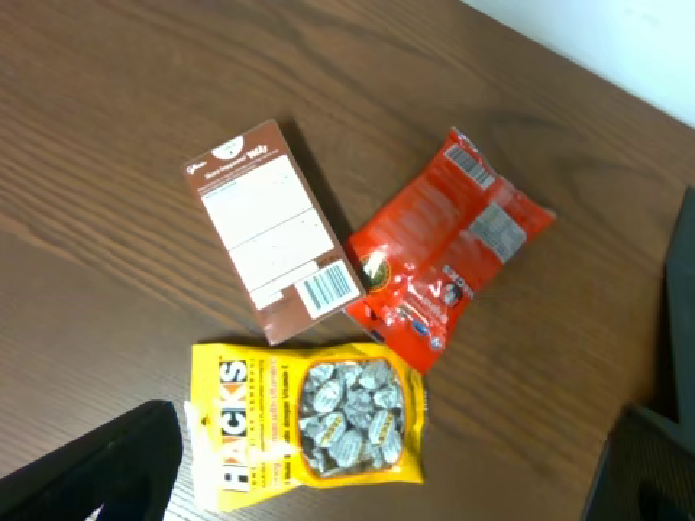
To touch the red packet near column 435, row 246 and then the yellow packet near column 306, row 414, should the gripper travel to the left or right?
left
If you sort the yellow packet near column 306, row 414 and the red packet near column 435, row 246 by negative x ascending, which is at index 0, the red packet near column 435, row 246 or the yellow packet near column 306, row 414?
the red packet
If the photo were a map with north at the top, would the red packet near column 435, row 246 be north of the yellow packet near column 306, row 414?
yes
